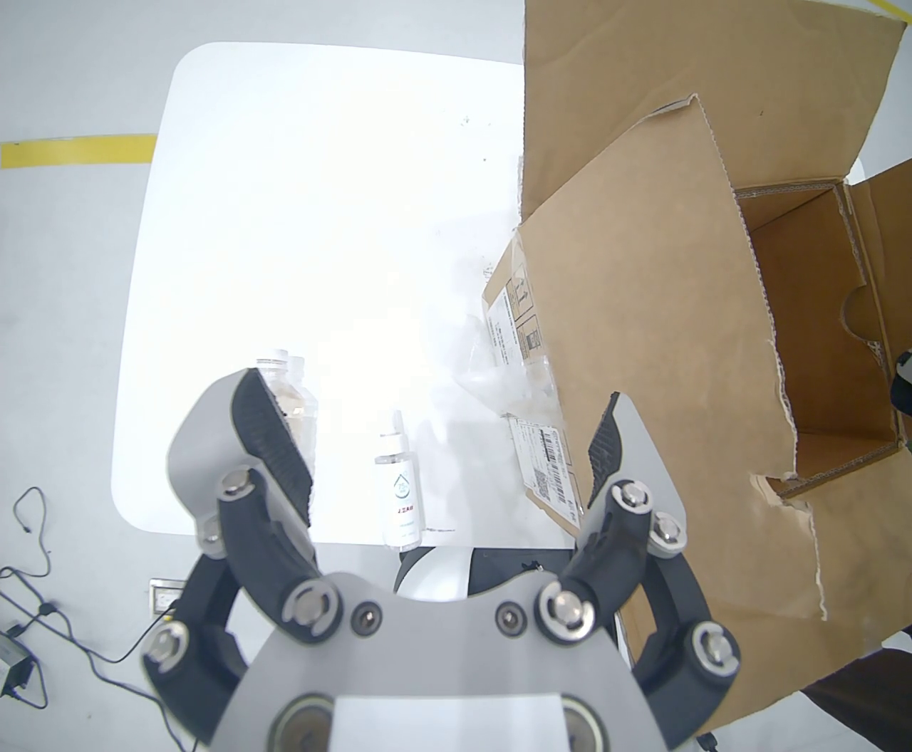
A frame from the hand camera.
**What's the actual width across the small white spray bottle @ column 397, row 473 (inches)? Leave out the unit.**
1.6

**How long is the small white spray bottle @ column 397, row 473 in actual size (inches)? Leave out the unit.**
5.3

